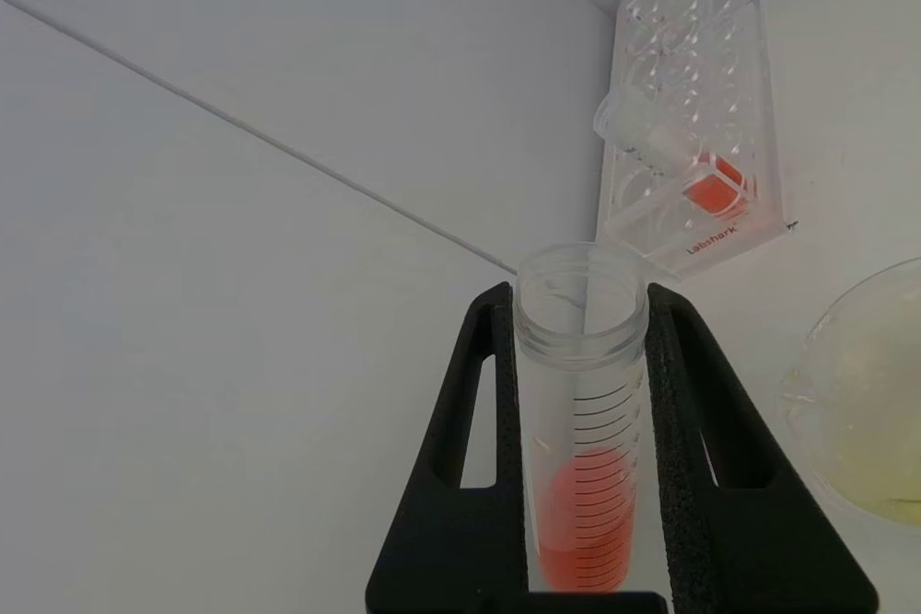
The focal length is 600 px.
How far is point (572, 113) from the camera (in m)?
0.557
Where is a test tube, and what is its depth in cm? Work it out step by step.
Location: (634, 125)
Edges: (603, 100), (744, 210)
Size in the image = √((744 - 603)² + (210 - 100)²) = 179 px
Actual size ≈ 10.5 cm
Distance = focal length · actual size / size in the image = 600 · 10.5 / 179 = 35.2 cm
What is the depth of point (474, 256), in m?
0.445
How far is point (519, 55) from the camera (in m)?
0.529
